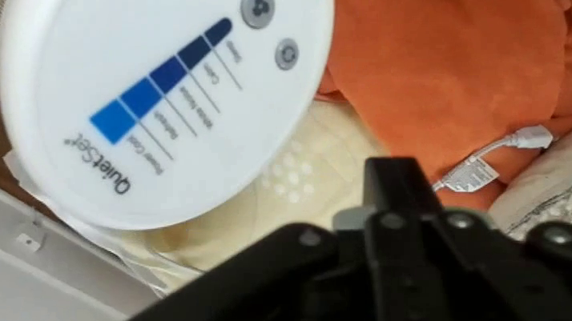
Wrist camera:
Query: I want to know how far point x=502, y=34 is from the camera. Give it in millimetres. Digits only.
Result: 556
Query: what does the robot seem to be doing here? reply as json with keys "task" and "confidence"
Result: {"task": "reaching over a pile of fabric, maybe to handle some of it or the white cord", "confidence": "low"}
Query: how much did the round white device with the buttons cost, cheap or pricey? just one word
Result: unknown
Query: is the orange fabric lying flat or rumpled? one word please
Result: rumpled
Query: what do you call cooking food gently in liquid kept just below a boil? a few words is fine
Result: that's simmering
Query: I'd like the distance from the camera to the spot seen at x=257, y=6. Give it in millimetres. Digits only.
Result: 215
